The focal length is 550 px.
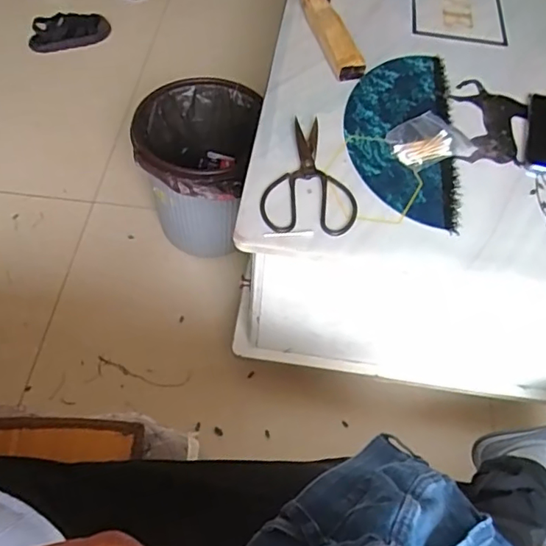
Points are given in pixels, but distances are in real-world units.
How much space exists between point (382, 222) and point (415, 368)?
12.07 inches

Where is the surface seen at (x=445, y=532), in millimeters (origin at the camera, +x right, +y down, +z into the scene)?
(143, 215, 454)

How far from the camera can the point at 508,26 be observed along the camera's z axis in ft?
3.086

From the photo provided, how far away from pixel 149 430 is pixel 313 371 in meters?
0.457

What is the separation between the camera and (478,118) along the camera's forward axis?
2.633 feet

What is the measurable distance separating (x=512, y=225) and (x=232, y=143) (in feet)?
1.962

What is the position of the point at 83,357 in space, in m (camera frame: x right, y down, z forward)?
(-0.333, 0.149, 0.960)

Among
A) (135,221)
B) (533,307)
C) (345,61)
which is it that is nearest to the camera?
(533,307)

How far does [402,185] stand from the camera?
2.350 ft

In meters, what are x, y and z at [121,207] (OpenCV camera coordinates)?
(-0.324, -0.139, 1.165)

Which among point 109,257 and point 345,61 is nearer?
point 345,61

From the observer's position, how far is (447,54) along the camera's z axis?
896 millimetres

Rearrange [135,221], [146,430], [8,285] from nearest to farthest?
[146,430], [8,285], [135,221]

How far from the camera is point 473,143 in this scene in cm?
76.4

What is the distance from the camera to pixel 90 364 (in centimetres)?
95.8

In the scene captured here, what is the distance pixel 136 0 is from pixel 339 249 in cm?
133.4

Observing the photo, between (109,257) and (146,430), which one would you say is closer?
(146,430)

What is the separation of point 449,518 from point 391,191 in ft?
1.287

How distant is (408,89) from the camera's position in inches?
32.53

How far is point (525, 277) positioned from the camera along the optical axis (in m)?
0.657

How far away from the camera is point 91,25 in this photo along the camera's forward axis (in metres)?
1.462

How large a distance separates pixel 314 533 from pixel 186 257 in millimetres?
746
